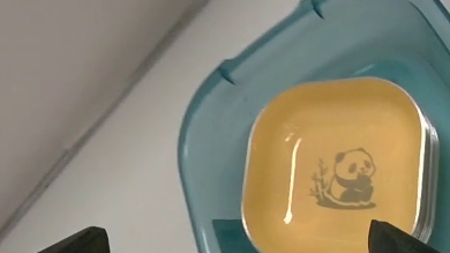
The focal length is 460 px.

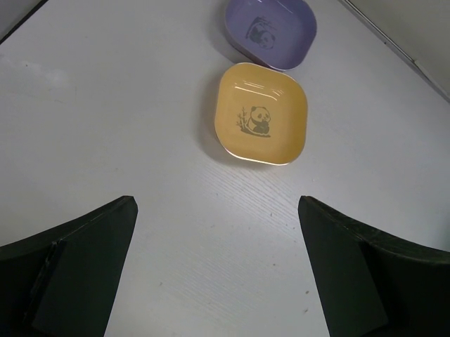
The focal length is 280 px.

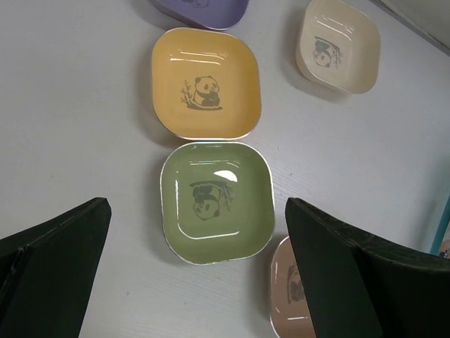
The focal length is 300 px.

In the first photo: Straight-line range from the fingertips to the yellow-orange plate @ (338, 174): 0.21 m.
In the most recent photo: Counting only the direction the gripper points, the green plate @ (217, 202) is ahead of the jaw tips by 0.13 m.
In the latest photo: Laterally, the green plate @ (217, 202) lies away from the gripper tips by 0.02 m right.
